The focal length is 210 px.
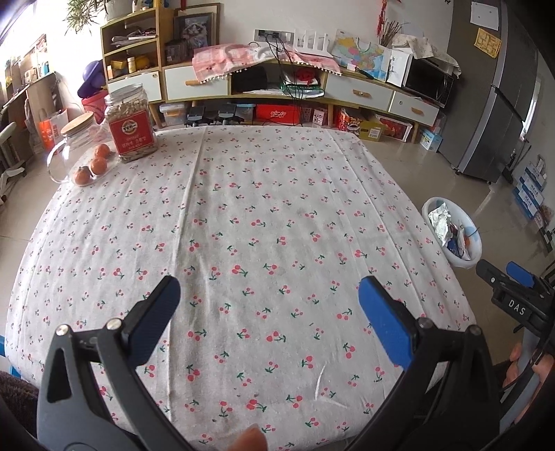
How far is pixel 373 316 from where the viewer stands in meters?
0.086

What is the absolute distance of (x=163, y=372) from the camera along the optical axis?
0.145 metres

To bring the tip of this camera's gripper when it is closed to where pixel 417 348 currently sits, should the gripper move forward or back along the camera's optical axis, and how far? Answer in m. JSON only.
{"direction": "back", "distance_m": 0.080}

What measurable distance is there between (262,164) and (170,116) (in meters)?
1.079

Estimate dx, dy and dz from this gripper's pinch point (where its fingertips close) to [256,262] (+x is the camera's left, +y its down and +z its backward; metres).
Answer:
(0.013, 0.017, -0.115)

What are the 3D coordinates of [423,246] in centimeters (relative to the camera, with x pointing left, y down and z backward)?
(-25.2, 4.5, -28.0)

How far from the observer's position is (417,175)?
3.329 feet

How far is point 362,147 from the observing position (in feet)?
1.556

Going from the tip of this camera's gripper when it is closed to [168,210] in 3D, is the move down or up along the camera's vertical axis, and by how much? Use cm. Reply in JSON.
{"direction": "up", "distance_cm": 4.6}

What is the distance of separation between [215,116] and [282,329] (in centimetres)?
118.6

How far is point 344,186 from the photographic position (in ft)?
1.153

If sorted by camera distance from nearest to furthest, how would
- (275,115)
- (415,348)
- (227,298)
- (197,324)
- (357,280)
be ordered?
(415,348)
(197,324)
(227,298)
(357,280)
(275,115)

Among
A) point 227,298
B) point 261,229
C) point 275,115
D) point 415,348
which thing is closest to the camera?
point 415,348

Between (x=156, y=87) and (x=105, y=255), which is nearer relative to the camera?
(x=105, y=255)

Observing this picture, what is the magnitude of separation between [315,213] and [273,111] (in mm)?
1084

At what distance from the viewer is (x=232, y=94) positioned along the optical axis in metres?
1.039

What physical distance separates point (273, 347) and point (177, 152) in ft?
1.228

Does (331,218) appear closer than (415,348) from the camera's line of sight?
No

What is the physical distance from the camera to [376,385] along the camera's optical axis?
147 mm

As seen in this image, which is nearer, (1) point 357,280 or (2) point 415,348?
(2) point 415,348

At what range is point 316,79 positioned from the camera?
1.056m

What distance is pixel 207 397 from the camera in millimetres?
137

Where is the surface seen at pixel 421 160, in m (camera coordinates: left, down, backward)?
(-1.065, -0.405, -1.165)

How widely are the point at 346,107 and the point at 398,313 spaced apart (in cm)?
140.4

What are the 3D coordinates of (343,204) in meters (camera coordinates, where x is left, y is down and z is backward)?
(-0.119, -0.022, -0.322)

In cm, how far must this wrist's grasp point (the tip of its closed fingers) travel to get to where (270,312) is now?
9.8

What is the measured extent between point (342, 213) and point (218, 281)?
20.1 centimetres
